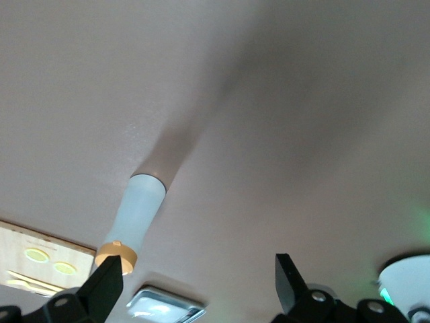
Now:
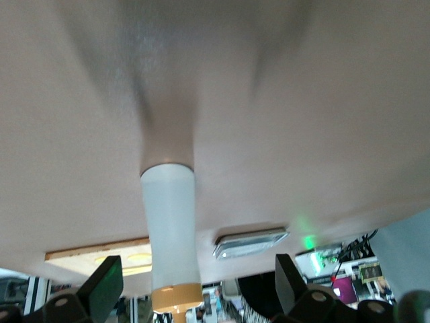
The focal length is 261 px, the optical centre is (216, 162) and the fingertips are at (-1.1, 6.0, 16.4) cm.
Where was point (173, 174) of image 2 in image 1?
[153, 187]
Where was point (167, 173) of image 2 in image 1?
[150, 184]
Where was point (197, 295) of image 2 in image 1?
[133, 261]
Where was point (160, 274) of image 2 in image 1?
[115, 235]
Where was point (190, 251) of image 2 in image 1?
[141, 235]
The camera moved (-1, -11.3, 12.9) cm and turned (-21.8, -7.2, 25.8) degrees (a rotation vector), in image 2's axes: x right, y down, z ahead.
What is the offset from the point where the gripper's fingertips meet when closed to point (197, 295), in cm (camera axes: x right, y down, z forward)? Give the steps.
Same point in image 1: (133, 261)
Lens distortion: small
Corrected for the turn = (133, 261) rotated by (21.8, 7.2, -25.8) degrees = (197, 175)
Parallax in y = 175 - 295 = -120 px
Pixels from centre = 175 - 162 = 13 px
Depth = (focal length * move down - pixels from centre * move ahead) / parallax = (261 * (-11.3) - 13 * 12.9) / (-120) = (-2949.3 - 167.7) / (-120) = -3117 / (-120) = 26.0 cm
Right of the camera: about -1.9 cm
Down from the camera: about 13.4 cm
From the fingertips = (right, down, depth) - fingertips = (-1.9, 13.4, 26.0) - (-1.1, 6.0, 16.4) = (-0.8, 7.4, 9.6) cm
Would the fingertips close on that exact spot? no
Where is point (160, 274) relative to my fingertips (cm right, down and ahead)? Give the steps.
Same point in image 1: (115, 235)
Lens distortion: small
Corrected for the turn = (115, 235) rotated by (21.8, 7.2, -25.8) degrees = (172, 163)
Parallax in y = 163 - 274 = -111 px
Pixels from centre = 163 - 162 = 1 px
Depth = (focal length * move down - pixels from centre * move ahead) / parallax = (261 * (-11.3) - 1 * 12.9) / (-111) = (-2949.3 - 12.9) / (-111) = -2962.2 / (-111) = 26.7 cm
Right of the camera = (x - centre x) * depth / focal length = (160 - 216) * 26.7 / 261 = -5.7 cm
Down from the camera = (y - centre y) * depth / focal length = (274 - 162) * 26.7 / 261 = 11.5 cm
From the fingertips = (right, down, depth) - fingertips = (-5.7, 11.5, 26.7) - (-1.1, 6.0, 16.4) = (-4.6, 5.5, 10.3) cm
Would the fingertips close on that exact spot? no
